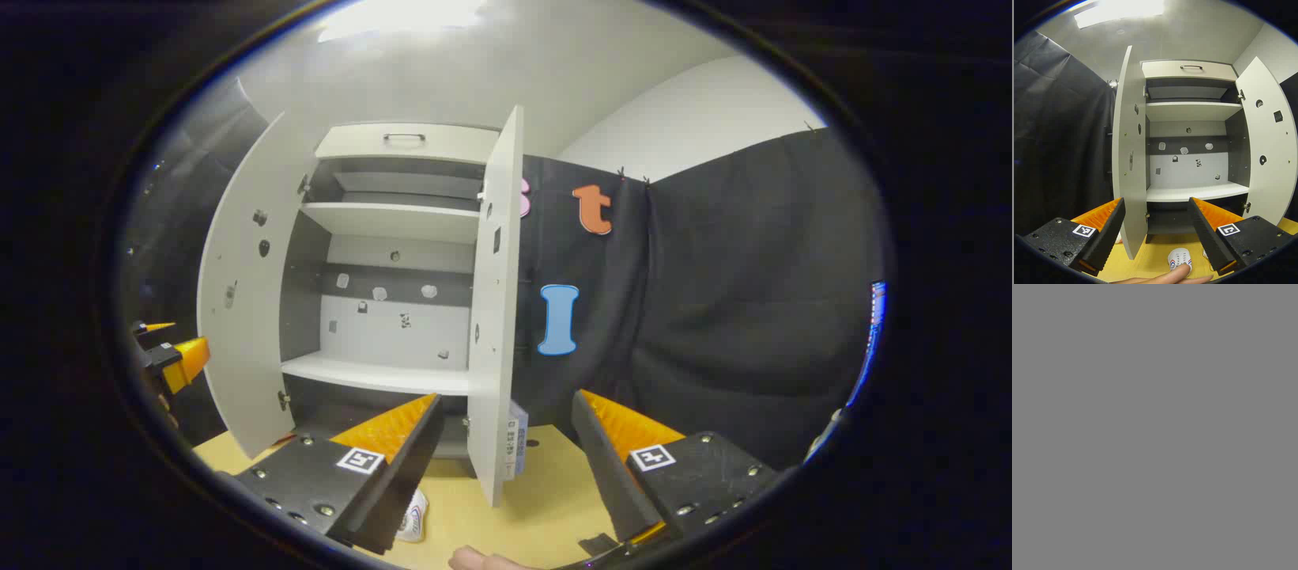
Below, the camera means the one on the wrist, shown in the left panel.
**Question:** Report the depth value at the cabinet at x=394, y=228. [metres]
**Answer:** 0.685 m.

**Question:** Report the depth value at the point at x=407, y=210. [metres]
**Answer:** 0.557 m.

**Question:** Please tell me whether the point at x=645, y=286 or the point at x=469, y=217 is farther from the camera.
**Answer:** The point at x=645, y=286.

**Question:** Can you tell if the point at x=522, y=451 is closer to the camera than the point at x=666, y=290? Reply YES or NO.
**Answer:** YES.

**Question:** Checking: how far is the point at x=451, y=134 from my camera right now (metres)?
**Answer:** 0.556 m.

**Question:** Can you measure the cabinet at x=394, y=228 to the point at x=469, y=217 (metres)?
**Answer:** 0.253 m.

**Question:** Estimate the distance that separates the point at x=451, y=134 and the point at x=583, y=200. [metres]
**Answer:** 0.717 m.

